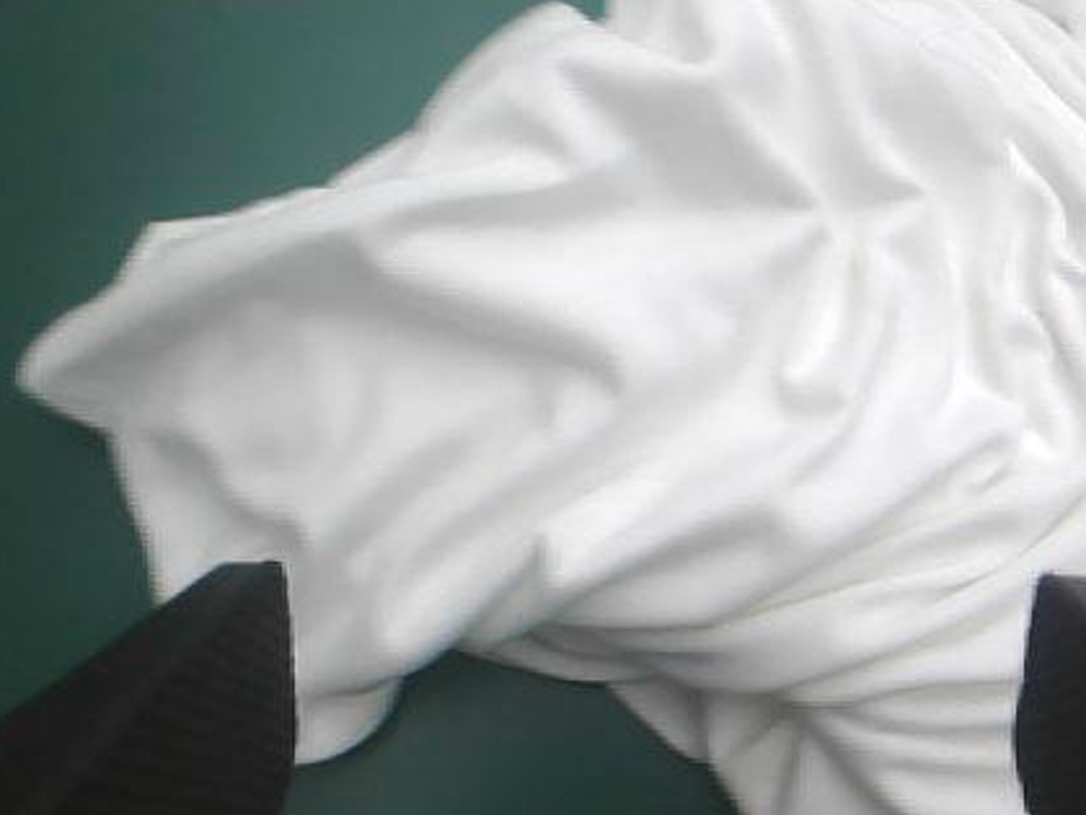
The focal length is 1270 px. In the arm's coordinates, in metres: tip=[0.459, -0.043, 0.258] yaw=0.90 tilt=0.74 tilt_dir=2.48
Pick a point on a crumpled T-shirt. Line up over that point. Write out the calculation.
Crumpled T-shirt: at (802, 335)
Going straight down, the gripper lands at: (651, 751)
Offset right in the image ≈ 0.027 m
Offset up in the image ≈ 0.071 m
Image right, in the arm's axes = (cos(yaw), sin(yaw)) = (cos(0.90), sin(0.90)) = (0.622, 0.783)
Image up, in the arm's axes = (-sin(yaw), cos(yaw)) = (-0.783, 0.622)
Move = offset right * image right + offset up * image up = 0.027 * (0.622, 0.783) + 0.071 * (-0.783, 0.622) = (-0.039, 0.065) m
Goal = tip + move = (0.459, -0.043) + (-0.039, 0.065) = (0.420, 0.022) m
Distance to move = sqrt((-0.039)^2 + 0.065^2) = 0.076 m
Lined up before the move (within 0.02 m)? 0.076 >= 0.02, so no
